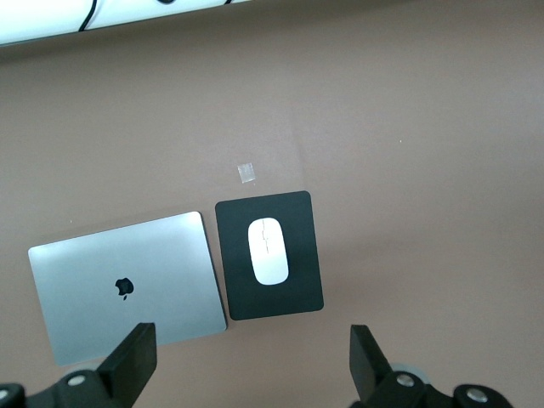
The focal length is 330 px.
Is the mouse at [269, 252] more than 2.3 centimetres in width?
yes
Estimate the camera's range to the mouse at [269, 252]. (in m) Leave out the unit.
0.545
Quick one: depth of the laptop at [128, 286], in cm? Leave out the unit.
55.7
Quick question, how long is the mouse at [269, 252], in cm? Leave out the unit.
11.2
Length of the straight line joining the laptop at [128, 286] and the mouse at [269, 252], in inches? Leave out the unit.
9.7
